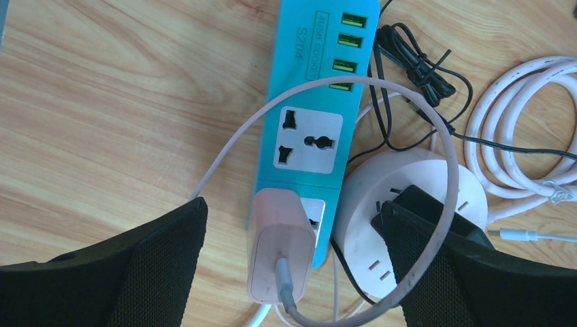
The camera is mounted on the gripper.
Prompt: Does point 381,118 sit beyond the 100 mm mark from the camera?
Response: yes

Prompt: Along the viewing direction, how far away is point 25,86?
Response: About 160 mm from the camera.

Prompt: I'd like the distance from the camera to point 149,203.
Response: It's roughly 189 mm from the lens.

Prompt: What distance is point 43,131 from the camera at?
Response: Somewhere near 168 mm.

Prompt: Say how far point 158,69 is from point 133,300.
Response: Somewhere around 128 mm.

